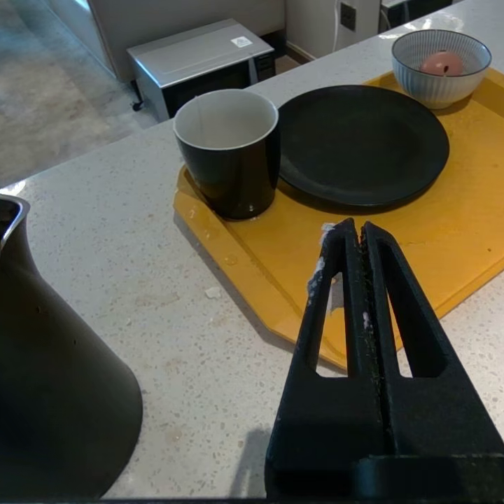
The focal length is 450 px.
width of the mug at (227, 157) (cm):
8.5
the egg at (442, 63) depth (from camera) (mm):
546
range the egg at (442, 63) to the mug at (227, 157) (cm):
32.3
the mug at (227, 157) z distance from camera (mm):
368
